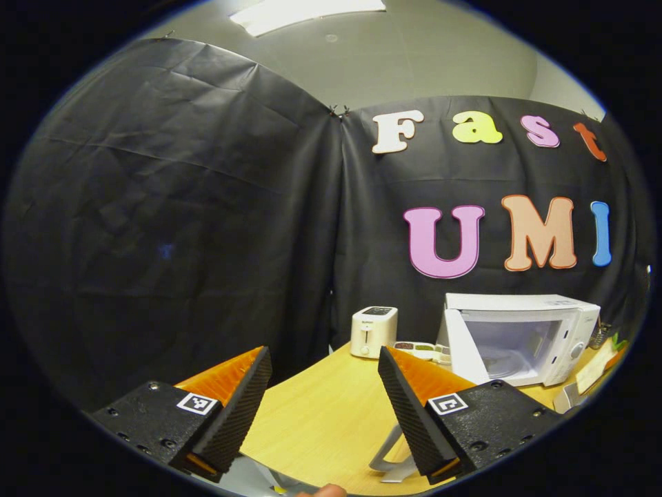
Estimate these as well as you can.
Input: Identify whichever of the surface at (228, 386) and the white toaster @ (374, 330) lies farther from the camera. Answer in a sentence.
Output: That's the white toaster @ (374, 330).
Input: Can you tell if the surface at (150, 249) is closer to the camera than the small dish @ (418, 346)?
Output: Yes
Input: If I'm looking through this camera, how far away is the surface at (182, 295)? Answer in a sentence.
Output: The surface at (182, 295) sits about 41.7 centimeters away.
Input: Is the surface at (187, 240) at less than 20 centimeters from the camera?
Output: No
